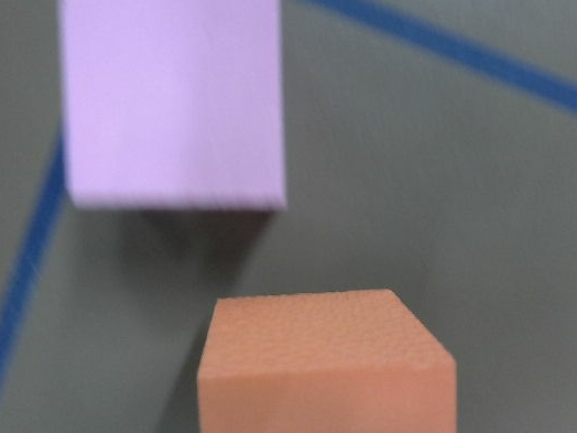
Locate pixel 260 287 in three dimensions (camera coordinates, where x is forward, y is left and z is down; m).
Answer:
(0.195, 0.011, 0.027)

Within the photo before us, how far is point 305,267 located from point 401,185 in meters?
0.05

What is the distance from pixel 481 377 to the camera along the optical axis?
0.656 feet

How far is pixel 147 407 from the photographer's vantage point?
0.644 ft

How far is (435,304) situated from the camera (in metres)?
0.20

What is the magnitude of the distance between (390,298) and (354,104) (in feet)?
0.25

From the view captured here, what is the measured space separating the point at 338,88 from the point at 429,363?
0.377ft

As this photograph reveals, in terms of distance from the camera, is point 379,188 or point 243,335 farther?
point 379,188

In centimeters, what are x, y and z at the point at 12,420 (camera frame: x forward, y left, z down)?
(19.6, 10.7, 7.9)

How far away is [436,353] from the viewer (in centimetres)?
11.8

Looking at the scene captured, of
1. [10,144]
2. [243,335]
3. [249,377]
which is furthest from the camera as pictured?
[10,144]

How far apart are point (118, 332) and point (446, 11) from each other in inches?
6.92

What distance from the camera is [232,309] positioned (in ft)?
0.51

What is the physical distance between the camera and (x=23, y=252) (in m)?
0.19

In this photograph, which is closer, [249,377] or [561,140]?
[249,377]

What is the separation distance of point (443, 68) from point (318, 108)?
50 mm

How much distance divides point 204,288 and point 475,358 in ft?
0.35

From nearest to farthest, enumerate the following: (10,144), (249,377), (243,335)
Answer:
(249,377) → (243,335) → (10,144)

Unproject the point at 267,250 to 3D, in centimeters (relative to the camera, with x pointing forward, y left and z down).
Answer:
(19.4, 0.8, 1.3)

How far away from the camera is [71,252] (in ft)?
0.63

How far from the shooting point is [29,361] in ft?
0.64

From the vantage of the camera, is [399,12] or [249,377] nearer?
[249,377]

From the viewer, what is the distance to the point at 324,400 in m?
0.11
